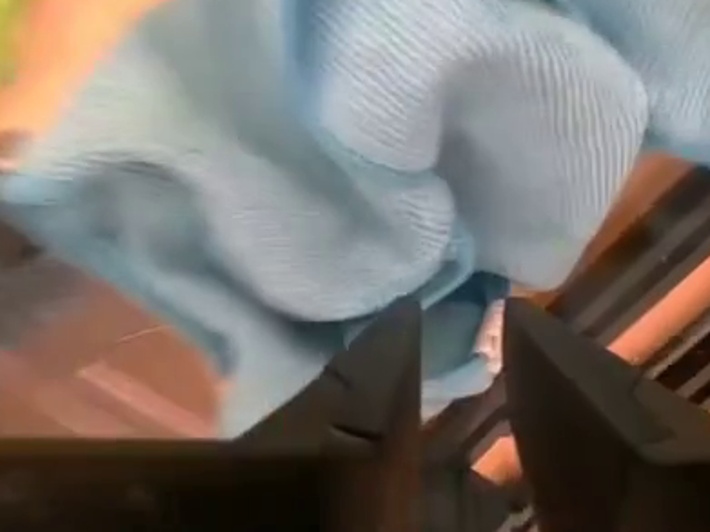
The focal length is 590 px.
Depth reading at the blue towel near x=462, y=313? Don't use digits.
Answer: One hundred seventy-two millimetres
